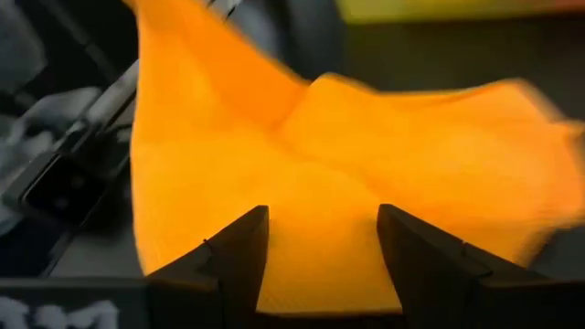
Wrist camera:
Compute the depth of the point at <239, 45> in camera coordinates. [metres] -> Depth: 0.187m.
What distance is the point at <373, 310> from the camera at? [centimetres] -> I'd say 11.5cm.
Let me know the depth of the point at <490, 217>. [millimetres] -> 122mm from the camera.
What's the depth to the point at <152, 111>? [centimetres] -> Roughly 16.8cm.
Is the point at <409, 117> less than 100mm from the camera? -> No.
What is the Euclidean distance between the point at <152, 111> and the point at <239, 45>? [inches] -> About 2.7in.
